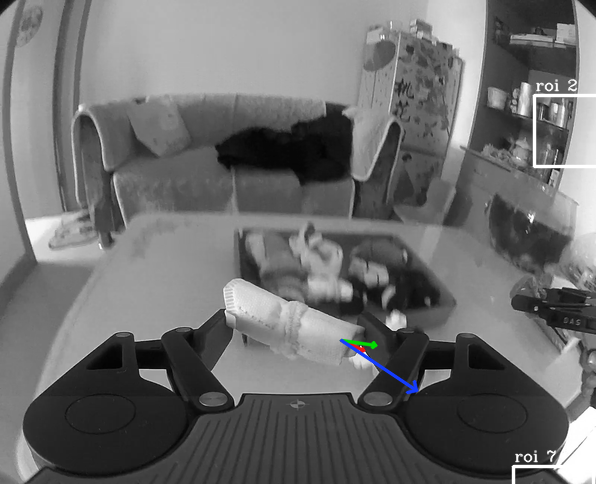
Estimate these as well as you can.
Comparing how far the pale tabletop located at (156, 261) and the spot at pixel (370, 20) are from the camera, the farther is the spot at pixel (370, 20).
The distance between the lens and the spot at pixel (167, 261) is 465 millimetres.
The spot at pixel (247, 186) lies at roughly 1198 millimetres from the camera.
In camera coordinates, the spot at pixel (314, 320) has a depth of 130 millimetres.
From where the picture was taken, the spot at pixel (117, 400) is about 52 millimetres away.
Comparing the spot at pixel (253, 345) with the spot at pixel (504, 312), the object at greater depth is the spot at pixel (504, 312).
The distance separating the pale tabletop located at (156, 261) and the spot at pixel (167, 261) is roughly 20 millimetres.
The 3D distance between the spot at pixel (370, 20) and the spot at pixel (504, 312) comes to 2026 millimetres.
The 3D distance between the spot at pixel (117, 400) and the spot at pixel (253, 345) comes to 297 millimetres.
